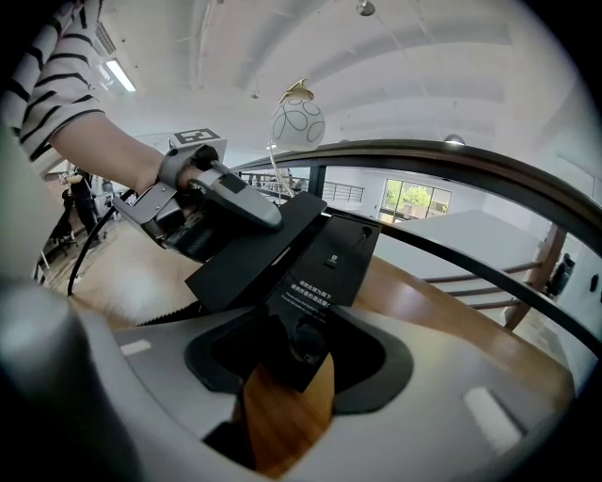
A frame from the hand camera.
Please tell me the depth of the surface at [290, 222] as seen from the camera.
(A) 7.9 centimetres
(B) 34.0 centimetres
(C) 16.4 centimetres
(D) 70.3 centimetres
C
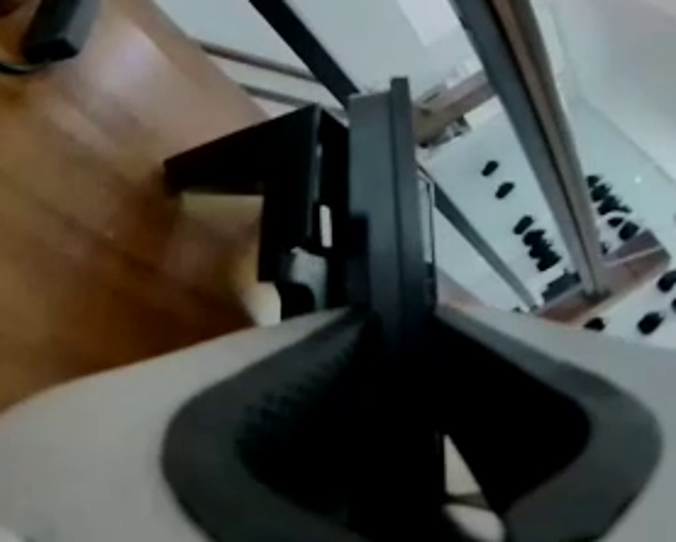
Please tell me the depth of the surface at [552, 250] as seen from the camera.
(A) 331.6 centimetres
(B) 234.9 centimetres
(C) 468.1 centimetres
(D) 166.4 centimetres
A
